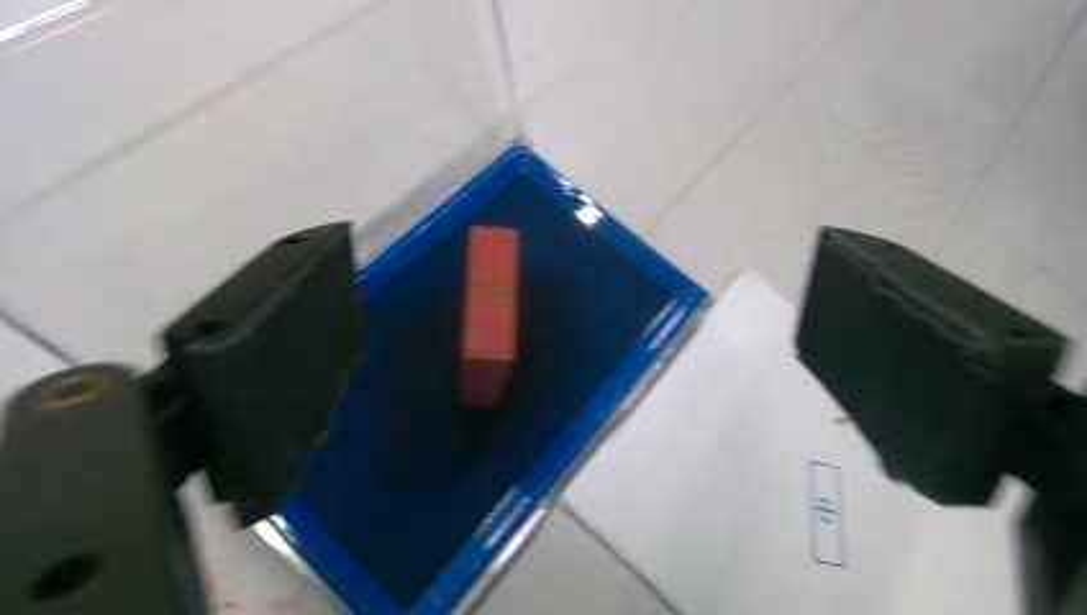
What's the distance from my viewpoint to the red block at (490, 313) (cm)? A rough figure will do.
12 cm.
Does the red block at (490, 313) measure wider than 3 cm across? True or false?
False.
